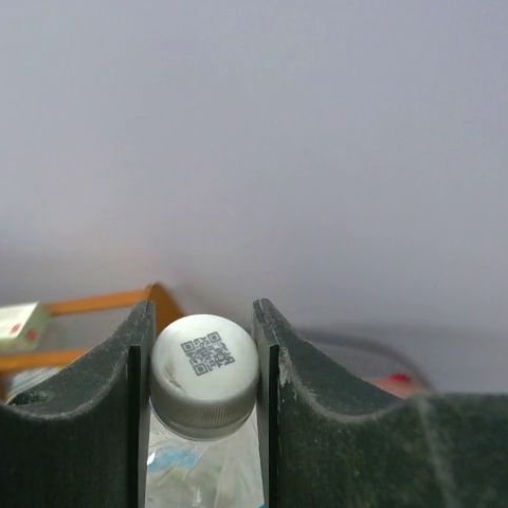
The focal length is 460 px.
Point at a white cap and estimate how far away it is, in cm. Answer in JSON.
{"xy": [203, 380], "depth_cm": 12.1}
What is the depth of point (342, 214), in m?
0.406
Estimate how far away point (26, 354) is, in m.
0.586
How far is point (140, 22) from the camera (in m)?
0.333
